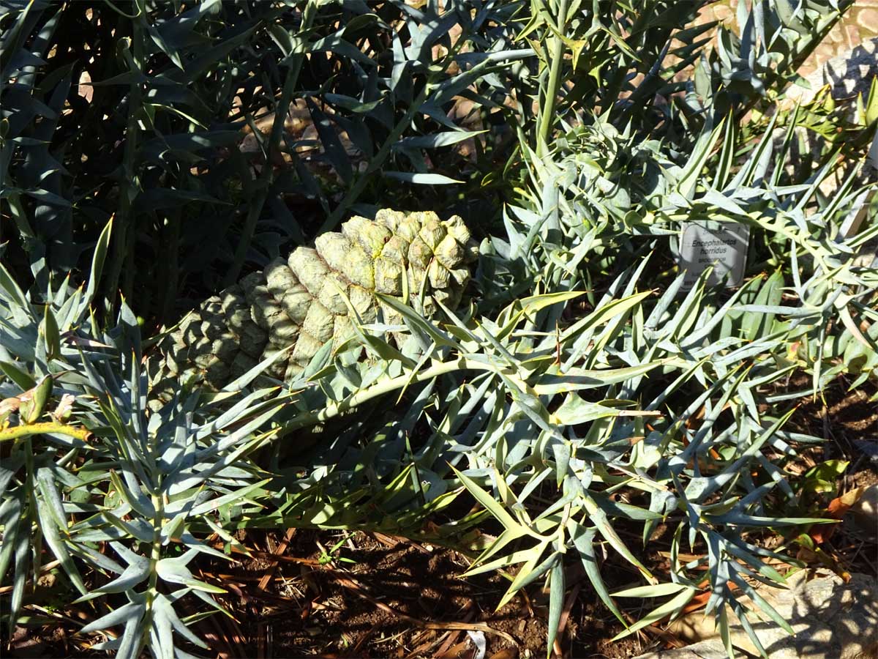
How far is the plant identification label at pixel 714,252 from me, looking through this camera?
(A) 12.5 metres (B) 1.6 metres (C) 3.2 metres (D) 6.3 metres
B
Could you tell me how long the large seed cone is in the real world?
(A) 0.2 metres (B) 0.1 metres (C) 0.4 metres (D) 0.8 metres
C
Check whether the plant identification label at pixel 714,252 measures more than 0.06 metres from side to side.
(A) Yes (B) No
A
